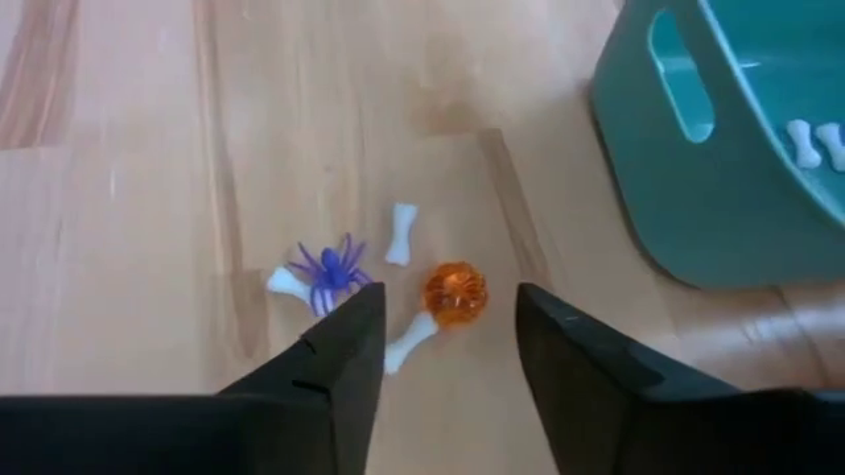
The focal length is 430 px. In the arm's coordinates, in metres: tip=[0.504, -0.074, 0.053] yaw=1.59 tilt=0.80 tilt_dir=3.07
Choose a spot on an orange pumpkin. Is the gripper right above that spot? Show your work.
Orange pumpkin: pixel (456, 293)
Spot straight below the gripper: (435, 345)
Error right in the picture ≈ 0.007 m
Error up in the picture ≈ 0.016 m
Picture right, in the arm's axes = (cos(yaw), sin(yaw)) = (cos(1.59), sin(1.59)) = (-0.019, 1.000)
Picture up, in the arm's axes = (-sin(yaw), cos(yaw)) = (-1.000, -0.019)
Move = error right × picture right + error up × picture up = 0.007 × (-0.019, 1.000) + 0.016 × (-1.000, -0.019) = (-0.016, 0.007) m
New position = tip + move = (0.504, -0.074) + (-0.016, 0.007) = (0.488, -0.067) m
Length of the move = √((-0.016)² + 0.007²) = 0.017 m
Lined up (within 0.02 m)? 0.017 < 0.02, so yes
